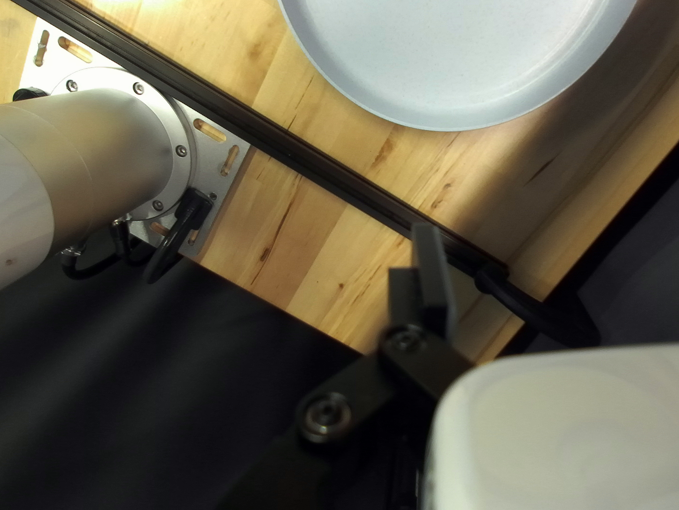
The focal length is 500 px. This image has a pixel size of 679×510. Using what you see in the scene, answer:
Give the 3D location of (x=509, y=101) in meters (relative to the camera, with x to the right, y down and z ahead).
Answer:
(0.125, -0.113, 0.361)

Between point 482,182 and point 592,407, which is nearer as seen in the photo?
point 592,407

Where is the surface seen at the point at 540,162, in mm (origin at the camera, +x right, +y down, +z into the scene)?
(158, -73, 383)

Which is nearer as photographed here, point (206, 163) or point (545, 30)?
point (545, 30)

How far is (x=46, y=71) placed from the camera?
1.372 feet

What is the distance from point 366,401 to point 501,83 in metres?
0.33

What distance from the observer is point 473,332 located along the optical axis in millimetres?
449

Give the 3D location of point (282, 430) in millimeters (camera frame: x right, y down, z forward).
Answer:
(-48, 151, 436)

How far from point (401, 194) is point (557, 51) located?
0.511 feet

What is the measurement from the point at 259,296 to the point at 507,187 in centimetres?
24.8

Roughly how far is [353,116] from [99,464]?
1.075 ft

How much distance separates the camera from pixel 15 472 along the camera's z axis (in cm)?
36.9

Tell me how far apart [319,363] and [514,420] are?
0.42 meters

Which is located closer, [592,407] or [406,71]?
[592,407]

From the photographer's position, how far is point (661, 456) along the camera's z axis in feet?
0.20

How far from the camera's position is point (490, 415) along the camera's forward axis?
6.8cm

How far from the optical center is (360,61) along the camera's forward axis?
1.226 feet

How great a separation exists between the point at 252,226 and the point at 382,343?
360mm

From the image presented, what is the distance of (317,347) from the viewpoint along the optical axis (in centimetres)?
48.9

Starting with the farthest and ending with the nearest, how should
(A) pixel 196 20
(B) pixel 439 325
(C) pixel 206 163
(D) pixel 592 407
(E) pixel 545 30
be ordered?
(C) pixel 206 163 > (A) pixel 196 20 > (E) pixel 545 30 > (B) pixel 439 325 > (D) pixel 592 407

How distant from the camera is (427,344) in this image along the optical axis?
10.0 centimetres

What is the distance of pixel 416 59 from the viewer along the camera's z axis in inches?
14.43

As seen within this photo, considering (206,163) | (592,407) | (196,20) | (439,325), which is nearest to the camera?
(592,407)
